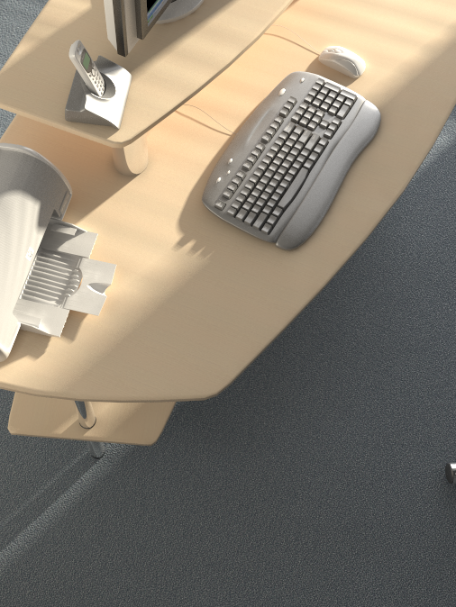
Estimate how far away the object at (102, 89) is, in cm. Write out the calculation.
Edge pixels: (79, 40), (79, 122)
True size ≈ 17.1 cm
Size in pixels = 122 - 40 = 82 px
Focal length ≈ 800 px
Distance from the camera = focal length · true size / size in pixels = 800 · 17.1 / 82 = 166.8 cm
